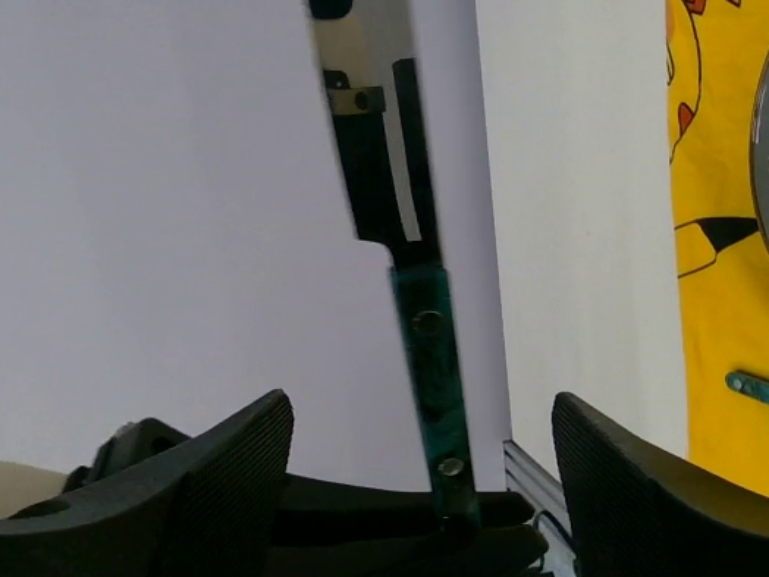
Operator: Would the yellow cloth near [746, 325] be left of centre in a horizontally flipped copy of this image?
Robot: yes
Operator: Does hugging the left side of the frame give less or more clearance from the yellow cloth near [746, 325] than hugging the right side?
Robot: more
